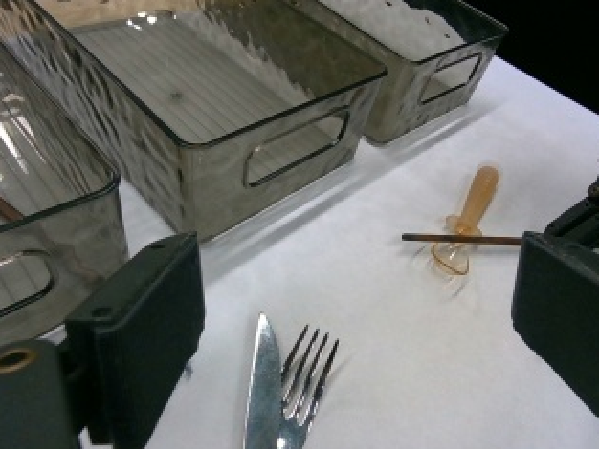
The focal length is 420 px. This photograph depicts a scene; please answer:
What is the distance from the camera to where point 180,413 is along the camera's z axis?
0.615 feet

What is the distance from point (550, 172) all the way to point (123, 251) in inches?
13.89

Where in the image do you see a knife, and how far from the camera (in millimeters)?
[263,394], 193 millimeters

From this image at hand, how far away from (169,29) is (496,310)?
37.0 centimetres

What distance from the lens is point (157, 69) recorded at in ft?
1.154

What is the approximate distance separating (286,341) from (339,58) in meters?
0.196

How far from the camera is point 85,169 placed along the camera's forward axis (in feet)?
0.647

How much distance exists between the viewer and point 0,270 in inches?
8.41

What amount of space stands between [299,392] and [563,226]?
0.718 ft

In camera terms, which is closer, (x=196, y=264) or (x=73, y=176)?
(x=196, y=264)

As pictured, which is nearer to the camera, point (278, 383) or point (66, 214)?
point (66, 214)

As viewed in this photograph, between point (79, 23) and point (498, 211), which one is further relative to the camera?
point (79, 23)

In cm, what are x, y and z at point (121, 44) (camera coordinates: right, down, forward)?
(-15.2, -15.4, 36.5)

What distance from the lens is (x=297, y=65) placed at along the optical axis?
325 millimetres

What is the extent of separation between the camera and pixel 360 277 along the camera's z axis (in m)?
0.251

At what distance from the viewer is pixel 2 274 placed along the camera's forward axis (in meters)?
0.212

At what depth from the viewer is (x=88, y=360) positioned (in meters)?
0.066

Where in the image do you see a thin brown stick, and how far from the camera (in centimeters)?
[467,239], 27.8 centimeters

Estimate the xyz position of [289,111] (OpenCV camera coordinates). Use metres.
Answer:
(-0.005, -0.059, 0.219)
